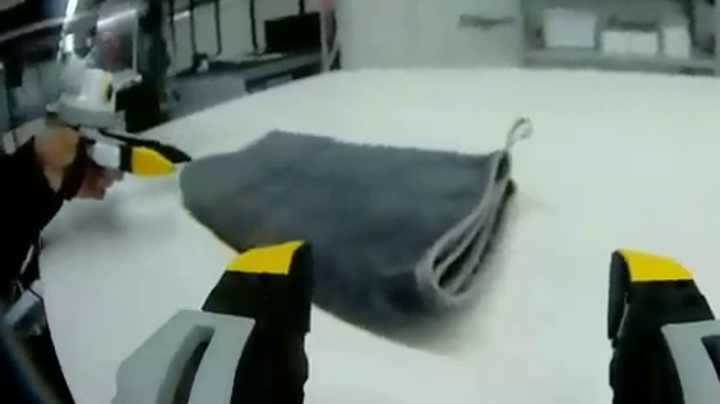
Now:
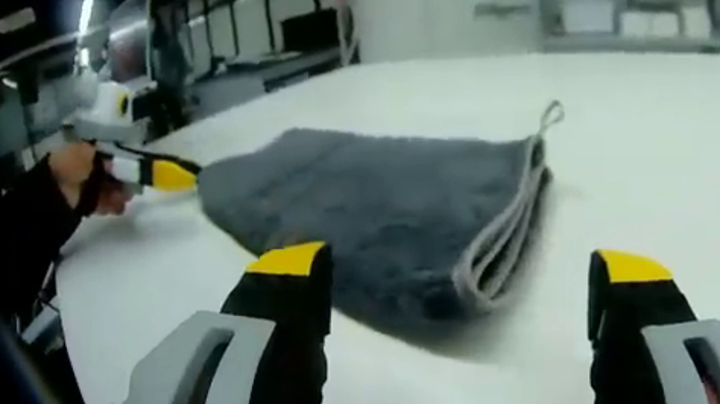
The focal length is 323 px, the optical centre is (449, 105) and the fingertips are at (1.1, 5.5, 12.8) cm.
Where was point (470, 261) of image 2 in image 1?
[432, 260]
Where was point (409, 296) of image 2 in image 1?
[378, 291]
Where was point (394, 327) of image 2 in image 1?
[360, 318]
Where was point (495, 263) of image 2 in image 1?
[457, 264]
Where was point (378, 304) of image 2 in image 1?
[351, 298]
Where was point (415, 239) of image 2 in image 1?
[385, 239]
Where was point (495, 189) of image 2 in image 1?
[461, 196]
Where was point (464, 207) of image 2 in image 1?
[431, 212]
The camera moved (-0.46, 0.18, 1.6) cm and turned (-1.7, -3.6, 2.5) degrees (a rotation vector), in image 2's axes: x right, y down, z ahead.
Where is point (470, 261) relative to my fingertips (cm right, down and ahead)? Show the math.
In image 1: (432, 260)
Lens distortion: too large to triangulate
Depth by eye: about 13.3 cm
Right of the camera: about 0.9 cm
Down from the camera: about 7.0 cm
Offset = (right, down, depth) - fingertips = (0.9, 7.0, 13.3) - (1.1, 5.5, 12.8) = (-0.2, 1.5, 0.5) cm
Would closing now pinch that exact spot? maybe
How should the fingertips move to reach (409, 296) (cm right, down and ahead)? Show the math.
In image 1: (378, 291)
Lens distortion: too large to triangulate
Depth by eye: about 13.5 cm
Right of the camera: about -2.0 cm
Down from the camera: about 9.3 cm
Offset = (right, down, depth) - fingertips = (-2.0, 9.3, 13.5) - (1.1, 5.5, 12.8) = (-3.1, 3.8, 0.7) cm
Would closing now pinch that exact spot? no
